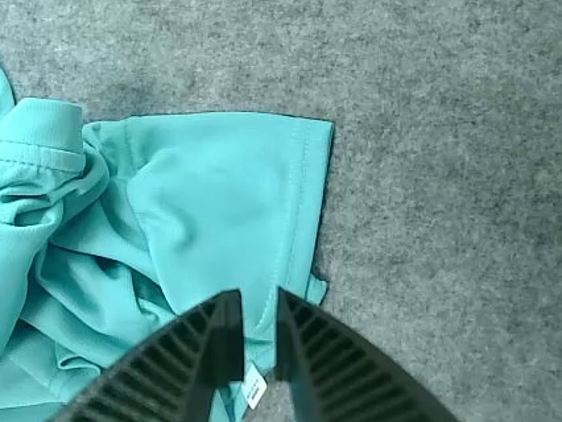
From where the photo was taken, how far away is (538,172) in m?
0.275

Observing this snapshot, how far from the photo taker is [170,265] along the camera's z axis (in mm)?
256

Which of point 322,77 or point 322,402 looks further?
point 322,77

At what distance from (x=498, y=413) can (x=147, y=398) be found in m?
0.221

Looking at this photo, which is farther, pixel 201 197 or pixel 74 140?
pixel 201 197

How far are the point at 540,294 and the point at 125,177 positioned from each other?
0.200 m

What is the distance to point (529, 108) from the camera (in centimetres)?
27.7

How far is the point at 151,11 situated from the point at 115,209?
10.2 cm

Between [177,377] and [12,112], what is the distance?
0.170 metres

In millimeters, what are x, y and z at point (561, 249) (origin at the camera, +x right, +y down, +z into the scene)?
(128, 18, 273)

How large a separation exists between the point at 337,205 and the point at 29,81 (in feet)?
0.549

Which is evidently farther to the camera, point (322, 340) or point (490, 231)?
point (490, 231)

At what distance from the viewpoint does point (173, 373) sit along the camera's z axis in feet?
0.339

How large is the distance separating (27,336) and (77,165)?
8.8cm

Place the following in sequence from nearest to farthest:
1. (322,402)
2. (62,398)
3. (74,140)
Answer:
(322,402), (74,140), (62,398)

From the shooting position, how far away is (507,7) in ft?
0.921

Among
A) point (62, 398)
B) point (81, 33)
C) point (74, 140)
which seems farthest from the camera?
point (81, 33)

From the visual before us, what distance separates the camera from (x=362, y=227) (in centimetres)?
28.1

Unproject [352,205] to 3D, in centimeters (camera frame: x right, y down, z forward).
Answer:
(3.4, -0.3, 28.2)

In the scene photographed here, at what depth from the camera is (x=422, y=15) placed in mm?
284

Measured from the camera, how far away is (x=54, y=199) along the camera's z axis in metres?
0.239

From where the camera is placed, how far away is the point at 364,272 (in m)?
0.280

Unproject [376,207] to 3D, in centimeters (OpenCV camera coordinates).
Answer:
(4.5, -0.2, 28.1)
